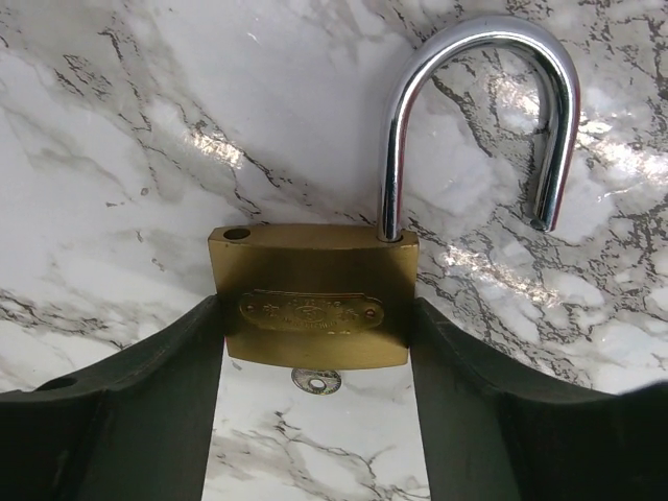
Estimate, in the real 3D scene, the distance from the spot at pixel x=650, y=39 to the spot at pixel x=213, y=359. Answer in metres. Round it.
0.15 metres.
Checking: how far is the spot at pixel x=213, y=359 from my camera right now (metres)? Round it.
0.12 metres.
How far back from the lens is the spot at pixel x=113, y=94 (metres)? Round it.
0.12 metres.
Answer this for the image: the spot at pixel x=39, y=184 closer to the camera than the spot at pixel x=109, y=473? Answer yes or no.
No.
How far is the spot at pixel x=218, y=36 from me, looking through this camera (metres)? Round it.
0.11 metres.
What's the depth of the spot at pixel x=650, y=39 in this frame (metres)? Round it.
0.11 metres.
